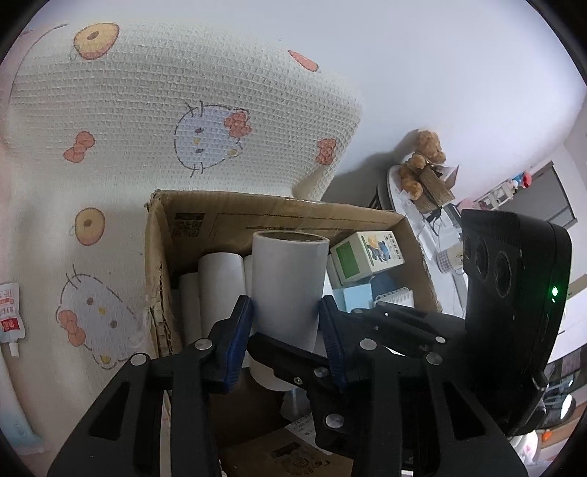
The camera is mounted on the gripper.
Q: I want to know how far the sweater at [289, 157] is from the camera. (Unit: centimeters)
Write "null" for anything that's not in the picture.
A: null
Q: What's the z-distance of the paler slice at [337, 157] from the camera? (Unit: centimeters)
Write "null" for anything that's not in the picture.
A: null
